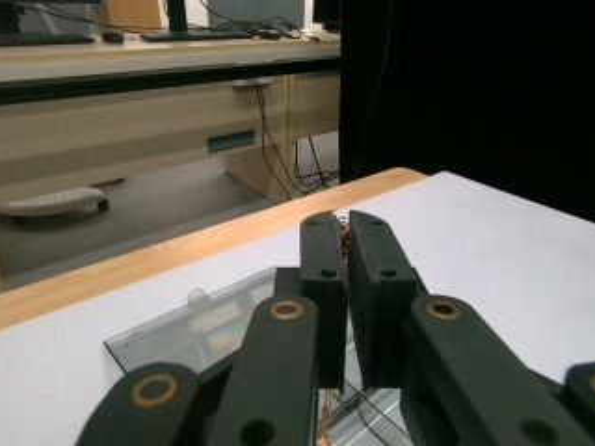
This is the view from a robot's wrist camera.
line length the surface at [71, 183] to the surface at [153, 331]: 1.135 meters
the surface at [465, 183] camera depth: 0.670 meters
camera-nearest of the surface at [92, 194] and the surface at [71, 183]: the surface at [71, 183]
